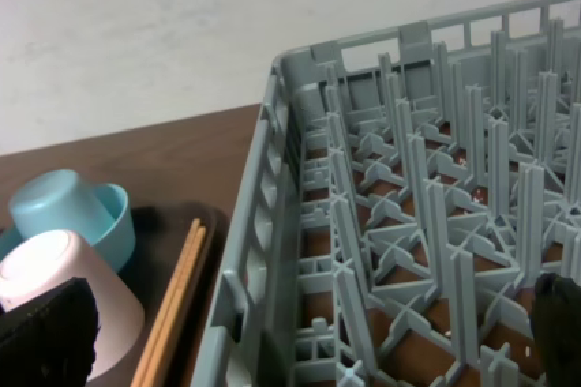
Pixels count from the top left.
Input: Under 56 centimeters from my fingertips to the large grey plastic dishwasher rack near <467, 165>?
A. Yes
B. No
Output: A
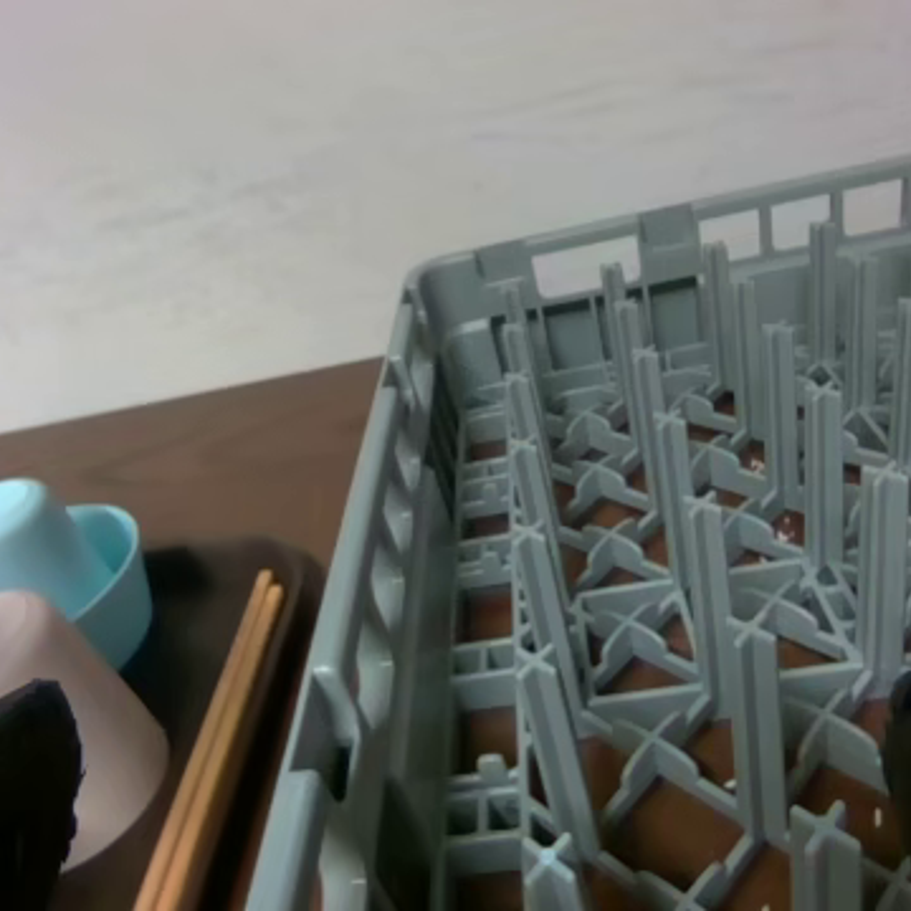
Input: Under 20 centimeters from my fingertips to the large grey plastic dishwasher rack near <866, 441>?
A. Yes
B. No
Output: B
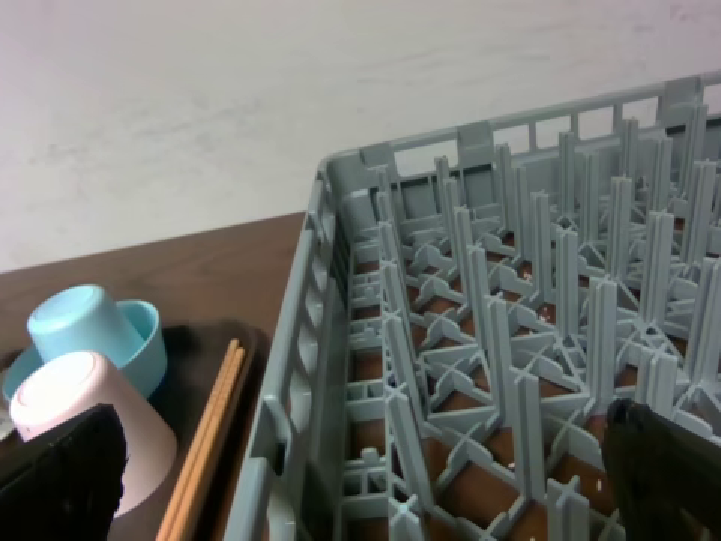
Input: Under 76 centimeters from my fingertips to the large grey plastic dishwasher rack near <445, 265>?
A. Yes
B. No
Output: A
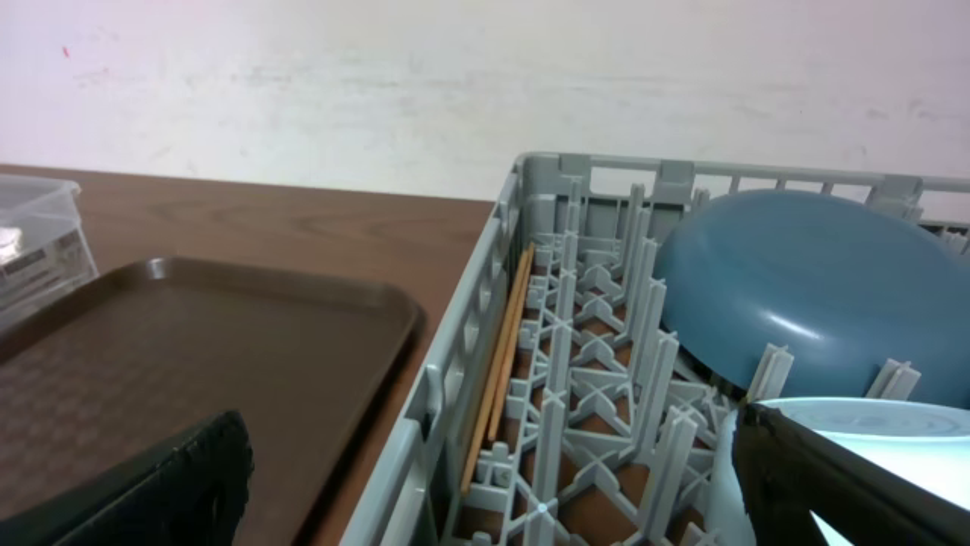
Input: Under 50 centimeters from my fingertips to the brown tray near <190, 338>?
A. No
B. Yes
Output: B
